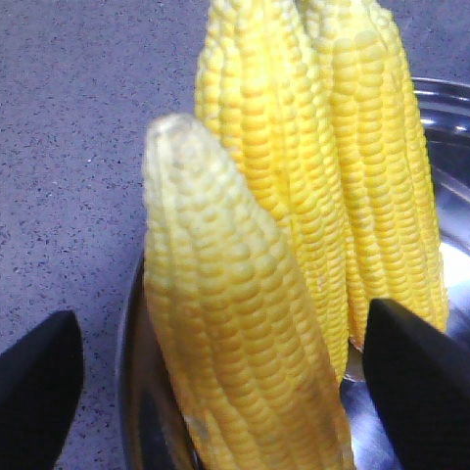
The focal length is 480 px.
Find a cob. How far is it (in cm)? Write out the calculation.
Position in the image: (230, 307)
Endpoints: (154, 325), (302, 278)
Size in the image = √((302 - 154)² + (325 - 278)²) = 155 px
True size ≈ 4.1 cm
Distance from the camera = focal length × true size / size in the image = 480 × 4.1 / 155 = 12.7 cm
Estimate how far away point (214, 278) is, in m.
0.114
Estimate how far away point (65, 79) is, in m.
0.378
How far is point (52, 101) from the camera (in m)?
0.366
